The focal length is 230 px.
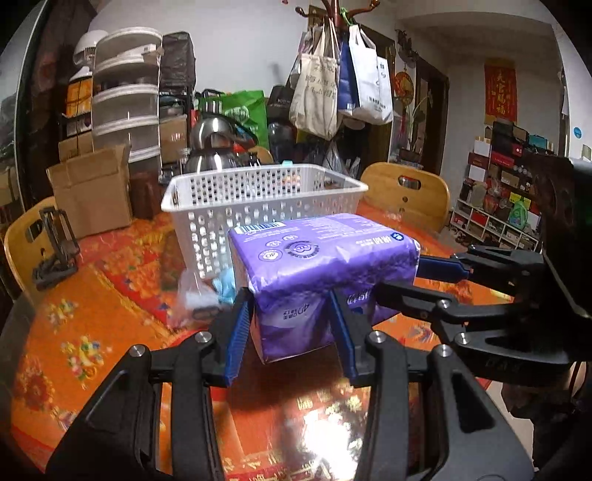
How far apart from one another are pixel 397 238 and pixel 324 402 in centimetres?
16.0

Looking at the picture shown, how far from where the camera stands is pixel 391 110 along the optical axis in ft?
3.070

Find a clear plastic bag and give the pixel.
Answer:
[192, 296]

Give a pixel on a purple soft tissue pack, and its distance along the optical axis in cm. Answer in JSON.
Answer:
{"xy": [318, 266], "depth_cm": 11.8}

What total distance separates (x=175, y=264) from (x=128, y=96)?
1.700 feet

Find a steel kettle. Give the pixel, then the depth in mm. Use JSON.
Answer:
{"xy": [214, 144], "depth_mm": 510}

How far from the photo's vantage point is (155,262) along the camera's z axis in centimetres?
35.1

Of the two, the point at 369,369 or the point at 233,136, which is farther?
the point at 233,136

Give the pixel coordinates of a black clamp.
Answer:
(55,252)

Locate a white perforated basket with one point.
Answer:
(258, 192)

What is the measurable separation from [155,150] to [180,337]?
607 millimetres

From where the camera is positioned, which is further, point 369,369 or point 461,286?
point 461,286

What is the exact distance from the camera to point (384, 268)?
5.29 inches

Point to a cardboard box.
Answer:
(92,188)

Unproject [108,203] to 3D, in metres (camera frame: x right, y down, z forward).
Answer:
(-0.433, -0.071, 0.413)

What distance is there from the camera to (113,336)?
0.653 ft

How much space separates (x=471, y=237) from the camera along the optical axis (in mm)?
2111

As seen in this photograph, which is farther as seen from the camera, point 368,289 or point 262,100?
point 262,100

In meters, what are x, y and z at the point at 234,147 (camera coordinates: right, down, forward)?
(-0.148, -0.231, 0.570)

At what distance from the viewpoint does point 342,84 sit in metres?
0.814

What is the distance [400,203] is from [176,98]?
1113mm

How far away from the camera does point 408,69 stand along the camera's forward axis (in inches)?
68.67

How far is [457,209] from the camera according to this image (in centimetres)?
233.1
